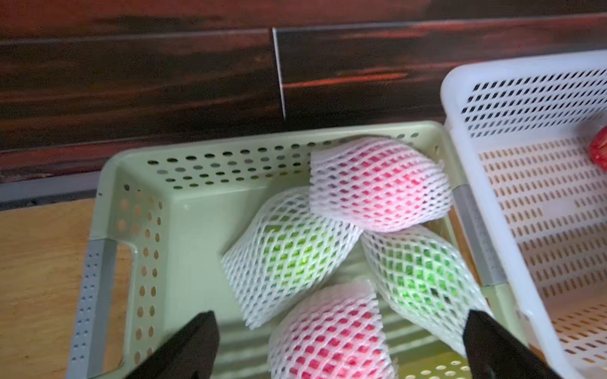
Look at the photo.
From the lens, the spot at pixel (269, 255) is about 0.215 m away.
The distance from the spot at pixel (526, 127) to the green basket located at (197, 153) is 0.380 m.
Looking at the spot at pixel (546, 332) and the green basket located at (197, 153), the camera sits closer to the spot at pixel (546, 332).
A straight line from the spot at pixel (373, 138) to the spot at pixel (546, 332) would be 0.178 m long.
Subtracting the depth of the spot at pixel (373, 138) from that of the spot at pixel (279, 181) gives 0.065 m.
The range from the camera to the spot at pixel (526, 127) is 0.296 m.
